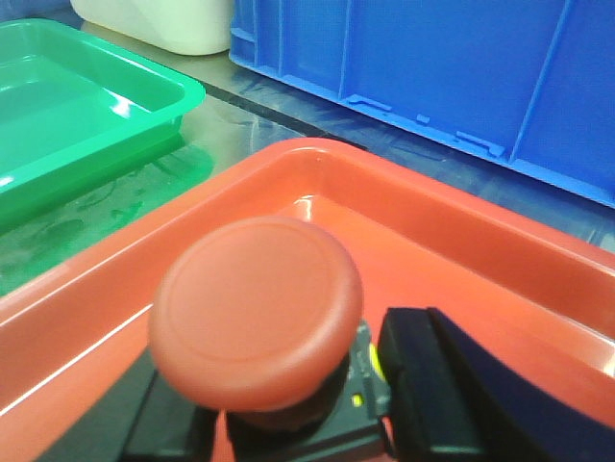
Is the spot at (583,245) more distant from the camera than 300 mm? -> no
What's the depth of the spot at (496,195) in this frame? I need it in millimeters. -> 305 mm
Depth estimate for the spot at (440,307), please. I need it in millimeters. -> 229 mm
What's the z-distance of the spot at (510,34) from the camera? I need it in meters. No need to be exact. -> 0.28 m
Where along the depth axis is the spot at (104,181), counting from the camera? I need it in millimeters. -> 301 mm
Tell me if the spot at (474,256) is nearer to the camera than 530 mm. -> yes
